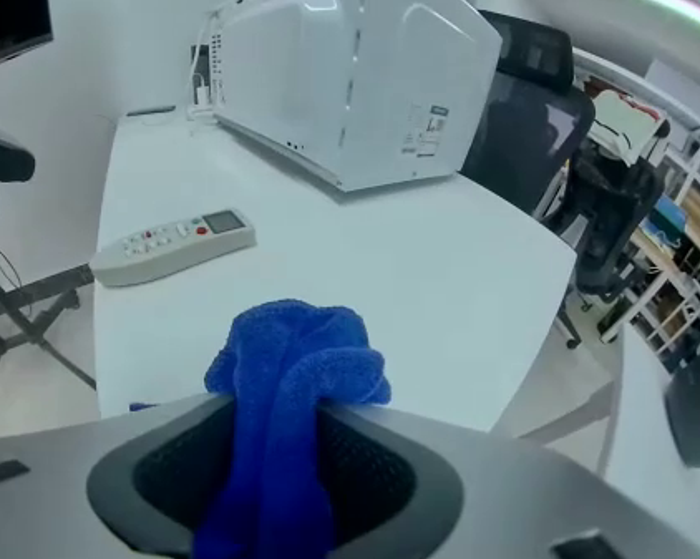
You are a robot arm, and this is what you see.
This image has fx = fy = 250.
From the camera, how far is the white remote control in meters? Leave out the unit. 0.148
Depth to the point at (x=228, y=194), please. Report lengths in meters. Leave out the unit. 0.258
